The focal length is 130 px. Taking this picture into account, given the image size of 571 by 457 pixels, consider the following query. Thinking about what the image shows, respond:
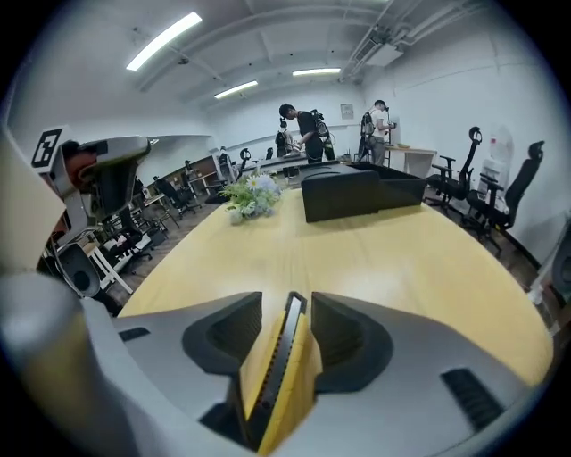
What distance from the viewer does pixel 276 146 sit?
4.44 meters

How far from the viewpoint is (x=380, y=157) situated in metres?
2.00

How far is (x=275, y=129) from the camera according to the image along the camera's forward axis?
4.06m

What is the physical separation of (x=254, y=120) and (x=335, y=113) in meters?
2.74

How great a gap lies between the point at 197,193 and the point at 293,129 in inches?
176.66

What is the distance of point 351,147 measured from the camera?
4.11m

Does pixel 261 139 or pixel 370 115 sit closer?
pixel 370 115

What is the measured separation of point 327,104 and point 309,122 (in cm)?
339.7

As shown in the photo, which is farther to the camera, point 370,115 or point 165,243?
point 165,243

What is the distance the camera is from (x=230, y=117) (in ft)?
12.36

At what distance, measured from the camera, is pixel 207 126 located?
3.76m

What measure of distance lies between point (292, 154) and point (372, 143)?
1.57 metres

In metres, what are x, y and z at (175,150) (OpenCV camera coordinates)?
(-4.655, -3.237, 4.296)

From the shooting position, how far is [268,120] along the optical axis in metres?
3.88

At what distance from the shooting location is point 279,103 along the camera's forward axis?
3.53 metres

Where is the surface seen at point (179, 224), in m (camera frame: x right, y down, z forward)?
(-2.389, -0.059, 2.594)

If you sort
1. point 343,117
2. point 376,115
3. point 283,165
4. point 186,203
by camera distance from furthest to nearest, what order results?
point 343,117 > point 186,203 > point 376,115 > point 283,165
